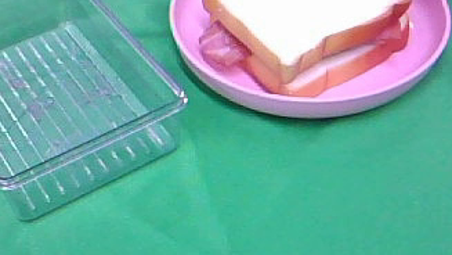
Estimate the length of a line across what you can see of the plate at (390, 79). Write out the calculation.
True size ≈ 20.7 cm
Opposite edges: (170, 23), (449, 23)
Size in pixels = 449 - 170 = 279 px
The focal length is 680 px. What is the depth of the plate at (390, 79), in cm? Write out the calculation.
Depth = focal length * true size / size in pixels = 680 * 20.7 / 279 = 50.5 cm
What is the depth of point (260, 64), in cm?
49.4
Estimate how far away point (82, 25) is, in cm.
55.9
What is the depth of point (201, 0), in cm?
56.3
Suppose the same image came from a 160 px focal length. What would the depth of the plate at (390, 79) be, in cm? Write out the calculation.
Depth = focal length * true size / size in pixels = 160 * 20.7 / 279 = 11.9 cm
